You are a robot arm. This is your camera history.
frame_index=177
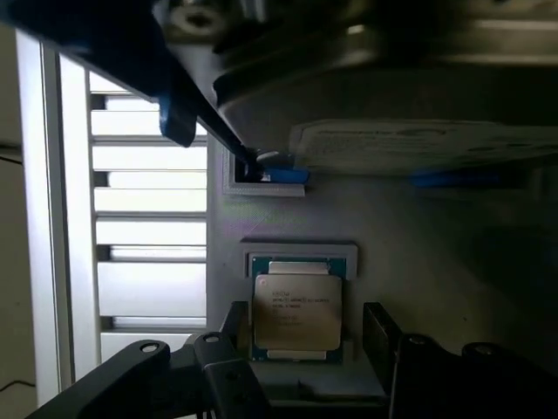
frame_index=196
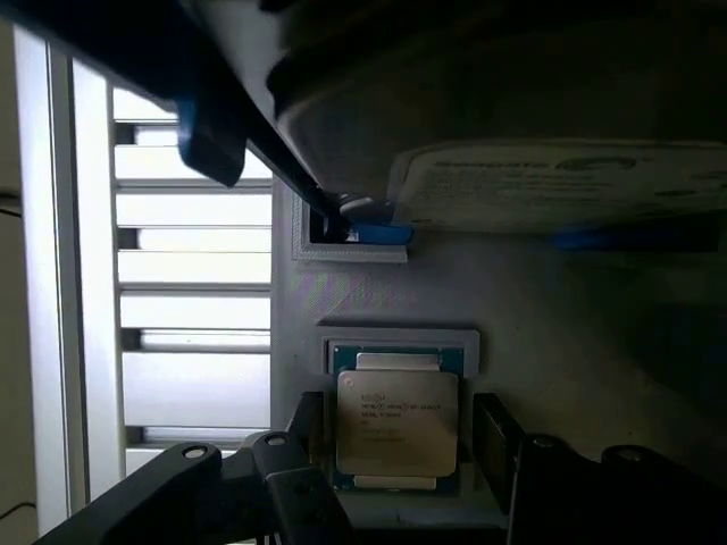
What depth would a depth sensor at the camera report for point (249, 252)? 0.171 m
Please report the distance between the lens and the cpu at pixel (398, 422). 0.152 m
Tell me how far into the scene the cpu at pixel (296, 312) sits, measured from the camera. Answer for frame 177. 0.163 m
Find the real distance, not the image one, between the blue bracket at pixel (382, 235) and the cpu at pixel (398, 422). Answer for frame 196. 0.064 m
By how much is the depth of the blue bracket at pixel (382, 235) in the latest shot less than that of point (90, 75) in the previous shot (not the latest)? 0.028 m
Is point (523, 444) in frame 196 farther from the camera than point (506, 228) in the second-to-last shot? no
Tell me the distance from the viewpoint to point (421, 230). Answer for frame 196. 0.156 m
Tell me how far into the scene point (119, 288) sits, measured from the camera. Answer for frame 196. 0.174 m
